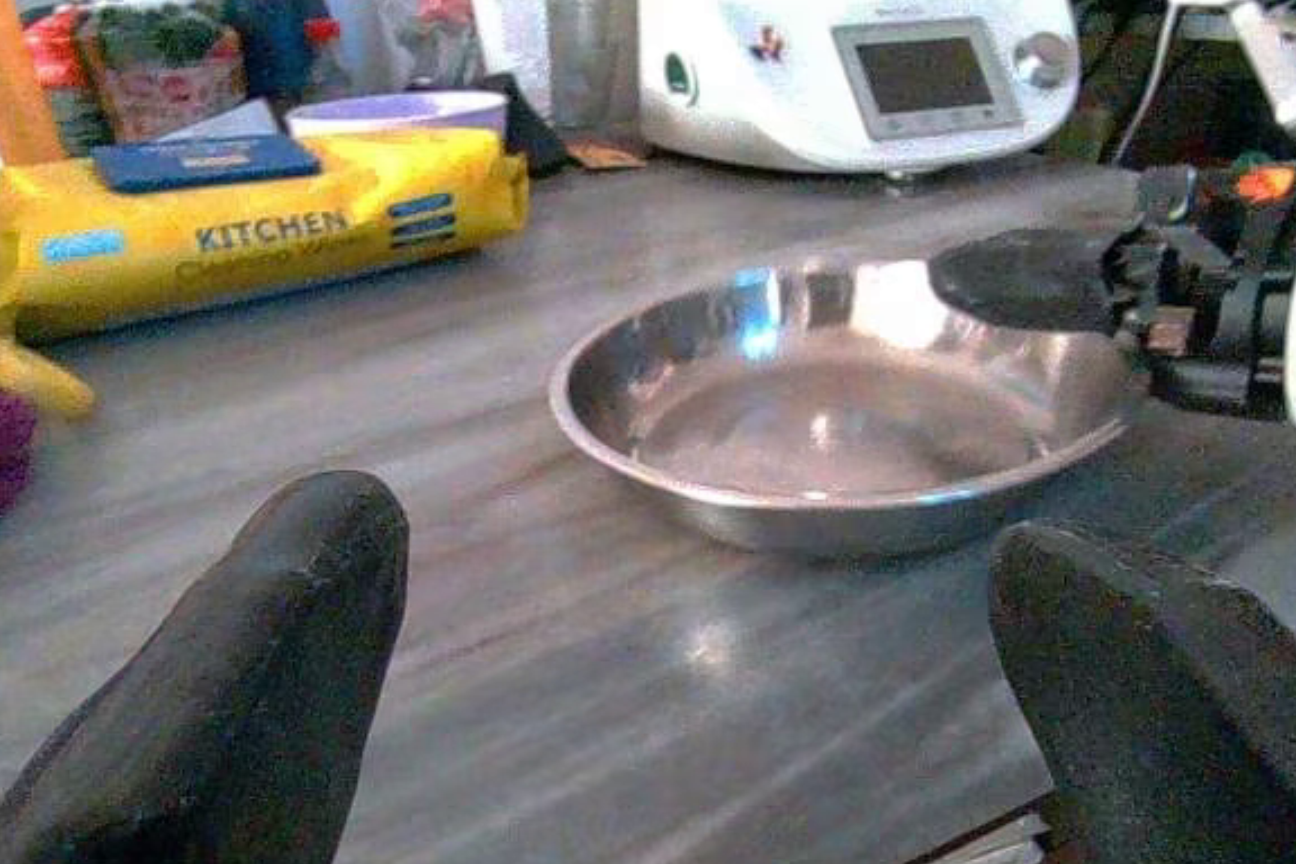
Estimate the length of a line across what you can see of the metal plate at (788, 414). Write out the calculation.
True size ≈ 14.9 cm
Edge pixels: (562, 428), (1144, 393)
Size in pixels = sqrt((1144 - 562)^2 + (428 - 393)^2) = 583 px
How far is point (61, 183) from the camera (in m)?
0.371
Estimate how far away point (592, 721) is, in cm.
17.5
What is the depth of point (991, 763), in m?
0.163
